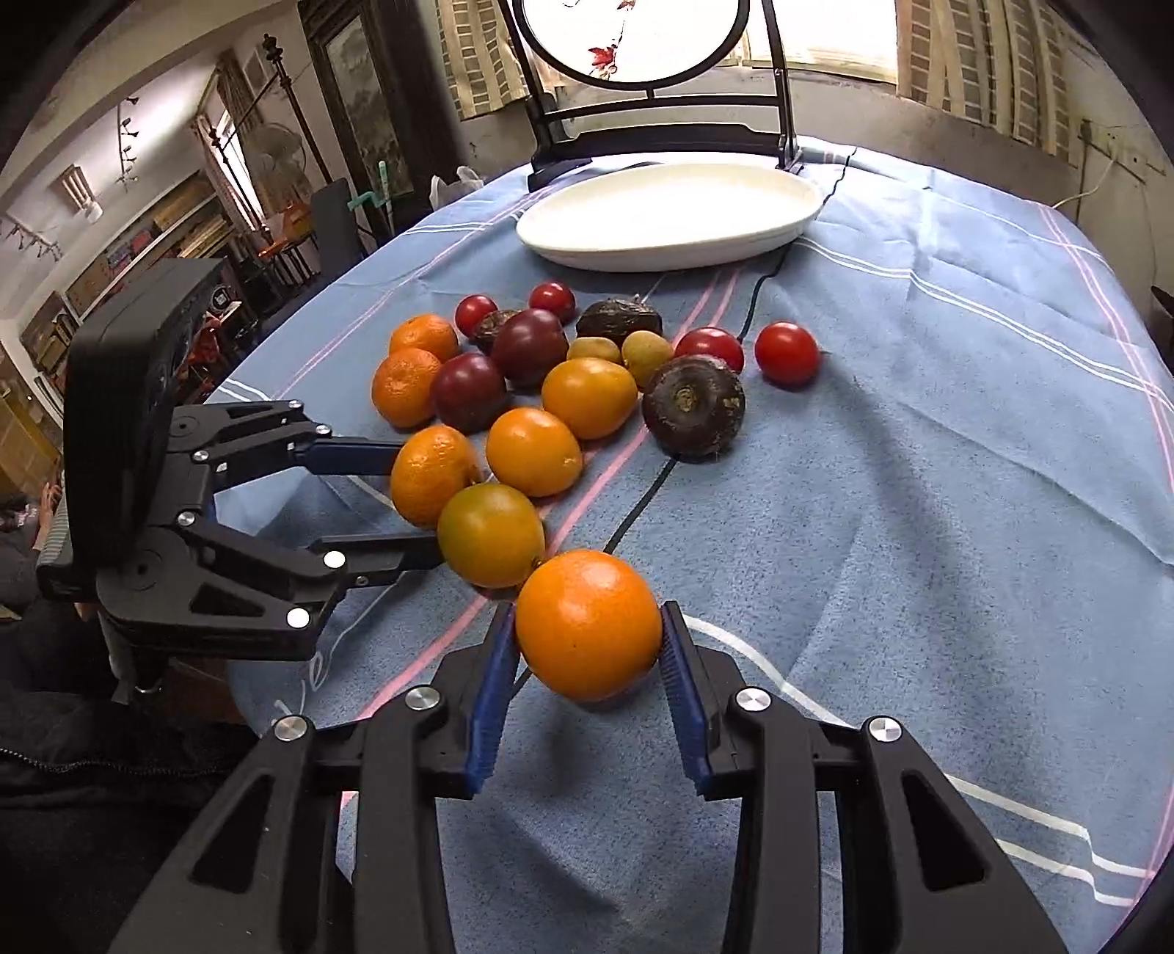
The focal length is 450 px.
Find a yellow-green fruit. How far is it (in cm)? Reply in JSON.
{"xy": [605, 349], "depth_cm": 20.7}
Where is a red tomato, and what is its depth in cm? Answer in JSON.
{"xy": [784, 349], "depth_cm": 18.3}
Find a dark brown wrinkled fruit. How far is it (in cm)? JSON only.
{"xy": [695, 402], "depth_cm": 17.3}
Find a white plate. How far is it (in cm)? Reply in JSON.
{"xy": [690, 213], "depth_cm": 33.6}
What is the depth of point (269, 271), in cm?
287.0
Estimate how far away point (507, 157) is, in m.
1.263
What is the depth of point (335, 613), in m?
0.165
